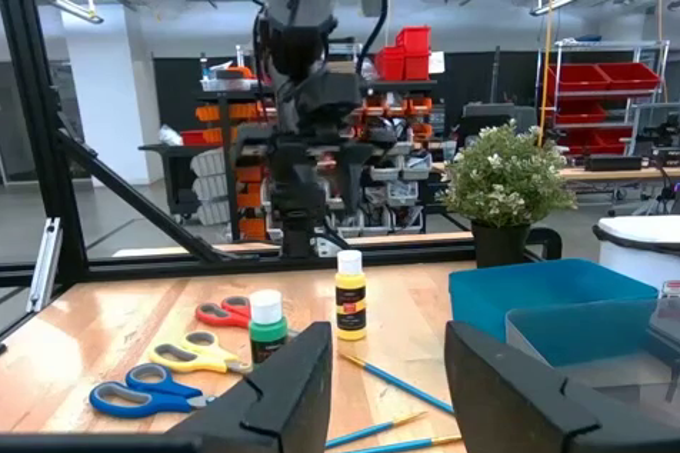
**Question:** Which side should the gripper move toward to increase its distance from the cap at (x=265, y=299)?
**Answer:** right

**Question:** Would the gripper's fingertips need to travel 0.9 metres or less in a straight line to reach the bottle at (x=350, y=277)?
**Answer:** yes

